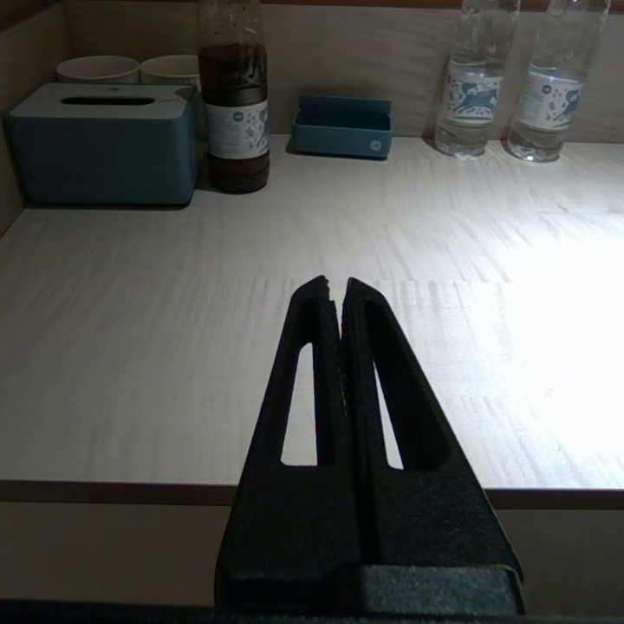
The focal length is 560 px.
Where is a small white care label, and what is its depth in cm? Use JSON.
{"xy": [236, 122], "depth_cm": 53.9}
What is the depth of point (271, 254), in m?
0.50
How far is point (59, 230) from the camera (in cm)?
52.2
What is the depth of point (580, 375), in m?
0.38
